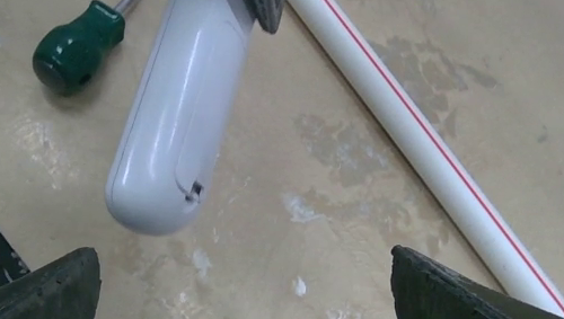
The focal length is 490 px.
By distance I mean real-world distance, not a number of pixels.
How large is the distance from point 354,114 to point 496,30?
0.526ft

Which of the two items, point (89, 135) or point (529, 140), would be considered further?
point (529, 140)

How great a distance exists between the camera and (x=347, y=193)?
317mm

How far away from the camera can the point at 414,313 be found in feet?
0.419

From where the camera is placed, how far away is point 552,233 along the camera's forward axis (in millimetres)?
351

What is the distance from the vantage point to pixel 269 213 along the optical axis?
0.296 metres

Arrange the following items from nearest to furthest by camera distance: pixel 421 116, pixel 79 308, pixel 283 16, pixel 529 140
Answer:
pixel 79 308, pixel 421 116, pixel 283 16, pixel 529 140

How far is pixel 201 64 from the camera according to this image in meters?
0.159

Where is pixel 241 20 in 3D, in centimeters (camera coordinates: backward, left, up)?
(-17.4, 1.4, 4.9)

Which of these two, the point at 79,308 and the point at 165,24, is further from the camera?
the point at 165,24

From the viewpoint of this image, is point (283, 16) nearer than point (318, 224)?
No

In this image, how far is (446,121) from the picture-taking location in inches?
14.20

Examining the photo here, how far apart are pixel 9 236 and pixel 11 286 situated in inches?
6.83

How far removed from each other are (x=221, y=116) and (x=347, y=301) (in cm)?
17.0

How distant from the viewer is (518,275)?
305mm

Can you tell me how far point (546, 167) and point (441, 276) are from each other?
0.303 metres

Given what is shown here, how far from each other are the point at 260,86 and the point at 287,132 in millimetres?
37

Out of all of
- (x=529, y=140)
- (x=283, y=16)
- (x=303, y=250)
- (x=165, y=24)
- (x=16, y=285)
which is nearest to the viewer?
(x=16, y=285)

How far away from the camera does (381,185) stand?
1.068ft

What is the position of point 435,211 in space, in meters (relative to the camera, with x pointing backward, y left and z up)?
(-0.330, -0.101, -0.035)

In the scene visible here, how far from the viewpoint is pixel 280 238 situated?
0.961ft

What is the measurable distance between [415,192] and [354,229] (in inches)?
2.11

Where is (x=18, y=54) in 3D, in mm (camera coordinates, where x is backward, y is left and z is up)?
(-287, 159, 63)
